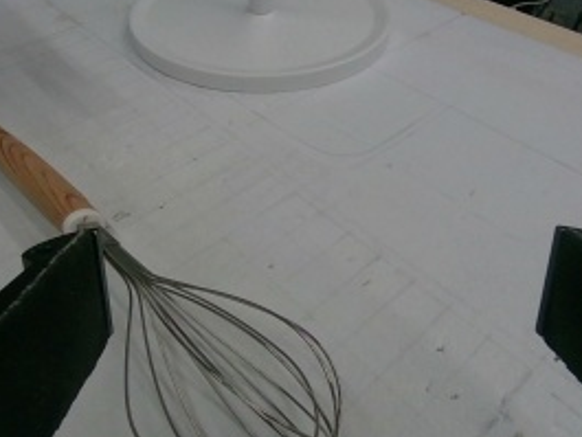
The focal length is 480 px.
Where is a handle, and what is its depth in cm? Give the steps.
Position in the image: (58, 198)
Endpoints: (22, 190), (47, 165)
Span in the image = sqrt((47 - 22)^2 + (190 - 165)^2) = 35 px
True span: about 1.7 cm
Depth = focal length * true span / span in the image = 480 * 1.7 / 35 = 23.3 cm
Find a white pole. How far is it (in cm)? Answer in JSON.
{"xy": [266, 3], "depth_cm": 37.4}
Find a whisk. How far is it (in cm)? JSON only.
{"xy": [242, 387], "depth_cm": 18.0}
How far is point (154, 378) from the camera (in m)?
0.182
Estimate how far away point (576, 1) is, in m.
1.407
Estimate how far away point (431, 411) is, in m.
0.174
